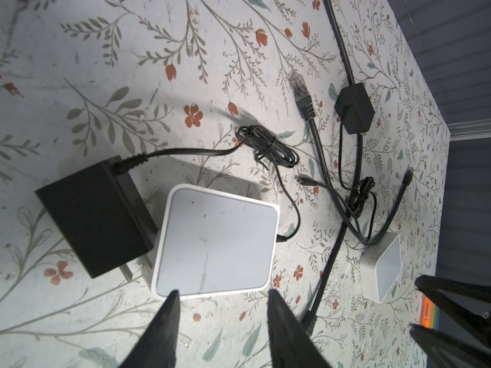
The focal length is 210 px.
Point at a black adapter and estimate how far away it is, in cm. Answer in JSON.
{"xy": [355, 110], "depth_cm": 25.6}
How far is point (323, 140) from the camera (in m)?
0.258
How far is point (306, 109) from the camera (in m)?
0.220
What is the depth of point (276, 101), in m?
0.209
